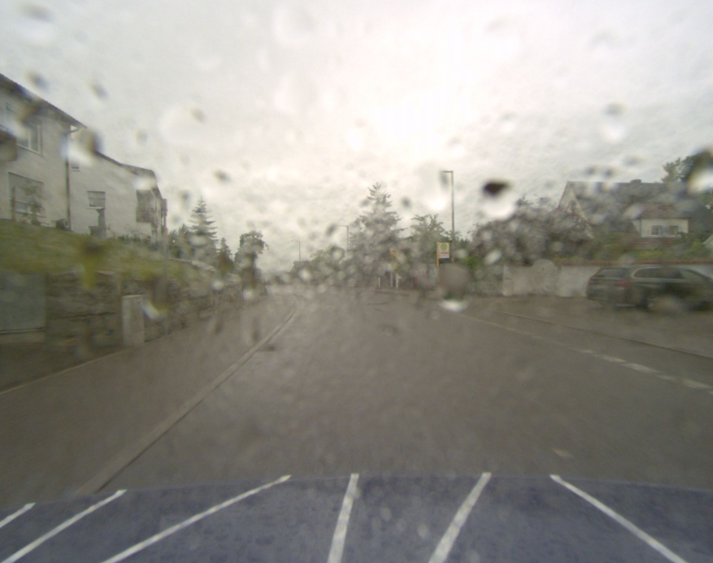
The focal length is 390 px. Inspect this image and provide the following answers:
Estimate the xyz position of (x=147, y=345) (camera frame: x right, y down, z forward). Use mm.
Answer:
(-4597, 1414, 8584)

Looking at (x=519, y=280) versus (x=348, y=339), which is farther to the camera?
(x=519, y=280)

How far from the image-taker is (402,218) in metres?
54.1

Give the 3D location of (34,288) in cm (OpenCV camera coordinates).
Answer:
(-577, 13, 700)

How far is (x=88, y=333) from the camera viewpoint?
7.74 meters

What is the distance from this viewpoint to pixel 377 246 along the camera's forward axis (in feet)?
178

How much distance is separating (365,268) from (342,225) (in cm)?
660

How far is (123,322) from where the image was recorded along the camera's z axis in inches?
313

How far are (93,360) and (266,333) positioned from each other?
4.56 m

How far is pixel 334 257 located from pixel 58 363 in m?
67.9

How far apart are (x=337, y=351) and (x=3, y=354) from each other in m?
6.03

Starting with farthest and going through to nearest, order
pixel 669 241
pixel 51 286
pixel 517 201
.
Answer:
pixel 669 241 → pixel 517 201 → pixel 51 286

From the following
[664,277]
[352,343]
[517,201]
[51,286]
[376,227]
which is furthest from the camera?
[376,227]

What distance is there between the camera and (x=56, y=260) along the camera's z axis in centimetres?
988

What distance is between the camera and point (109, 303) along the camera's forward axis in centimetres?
809

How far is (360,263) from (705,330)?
46.3 meters

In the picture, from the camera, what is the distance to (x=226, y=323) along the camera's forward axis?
13.1 metres

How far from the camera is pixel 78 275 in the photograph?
8826 mm

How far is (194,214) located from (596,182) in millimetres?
36799

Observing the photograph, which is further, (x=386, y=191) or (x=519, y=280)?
(x=386, y=191)

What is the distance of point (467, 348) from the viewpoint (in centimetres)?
841

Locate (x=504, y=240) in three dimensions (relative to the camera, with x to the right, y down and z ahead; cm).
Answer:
(744, -206, 1946)
